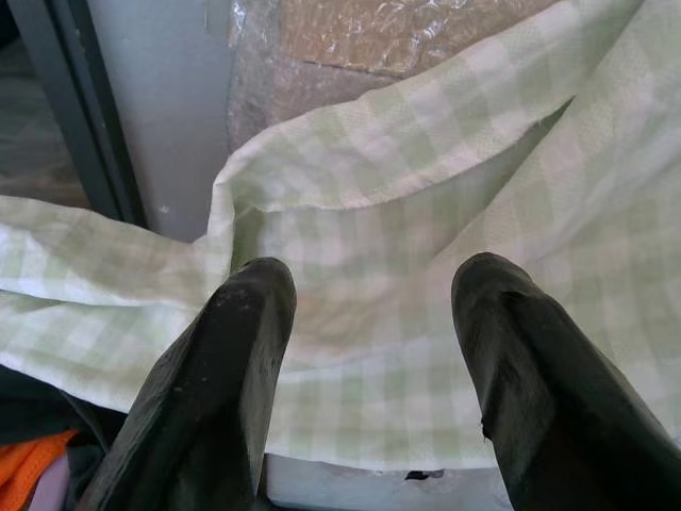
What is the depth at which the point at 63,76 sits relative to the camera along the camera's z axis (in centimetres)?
62.9

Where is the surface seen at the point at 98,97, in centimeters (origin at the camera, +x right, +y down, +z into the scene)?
(-38.8, -25.0, 67.4)

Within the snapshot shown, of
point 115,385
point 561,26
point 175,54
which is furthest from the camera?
point 175,54

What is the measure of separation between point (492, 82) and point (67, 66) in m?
0.685

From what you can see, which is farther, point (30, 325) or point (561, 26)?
point (30, 325)

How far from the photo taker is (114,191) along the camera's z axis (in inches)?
31.41

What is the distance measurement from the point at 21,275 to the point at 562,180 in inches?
9.87

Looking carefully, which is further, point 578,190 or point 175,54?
point 175,54

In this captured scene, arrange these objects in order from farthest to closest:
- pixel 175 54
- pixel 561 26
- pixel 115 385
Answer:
1. pixel 175 54
2. pixel 115 385
3. pixel 561 26

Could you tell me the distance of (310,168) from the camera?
177 millimetres

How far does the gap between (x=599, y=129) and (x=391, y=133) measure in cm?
7.5

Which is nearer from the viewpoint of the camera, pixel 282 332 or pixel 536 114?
pixel 282 332

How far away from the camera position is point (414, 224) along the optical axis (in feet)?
0.610

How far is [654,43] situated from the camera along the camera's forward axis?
137mm

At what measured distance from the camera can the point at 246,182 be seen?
17.8 cm

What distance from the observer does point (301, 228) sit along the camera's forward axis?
0.202 meters

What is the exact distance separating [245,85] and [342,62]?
0.168ft

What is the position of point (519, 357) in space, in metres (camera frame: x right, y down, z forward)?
(0.028, 0.016, 0.069)

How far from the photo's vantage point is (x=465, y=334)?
0.319 ft

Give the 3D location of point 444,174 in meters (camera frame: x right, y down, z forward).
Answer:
(0.039, -0.032, 0.168)

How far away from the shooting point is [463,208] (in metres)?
0.178

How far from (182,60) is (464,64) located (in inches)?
25.70

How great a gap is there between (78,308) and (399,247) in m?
0.161
